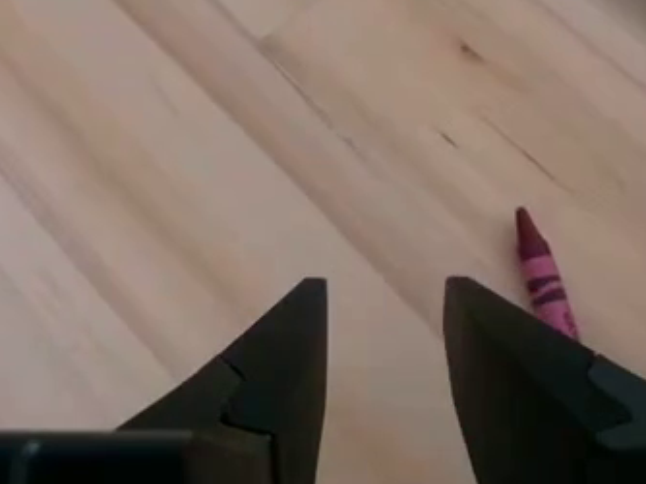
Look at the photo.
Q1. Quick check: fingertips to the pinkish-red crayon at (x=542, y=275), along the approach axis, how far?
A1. Roughly 4.7 cm.

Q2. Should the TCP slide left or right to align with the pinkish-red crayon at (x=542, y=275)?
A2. I'd say right.

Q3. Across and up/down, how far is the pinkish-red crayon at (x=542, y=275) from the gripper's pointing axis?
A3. Go 4.3 cm to the right and 2.1 cm down.

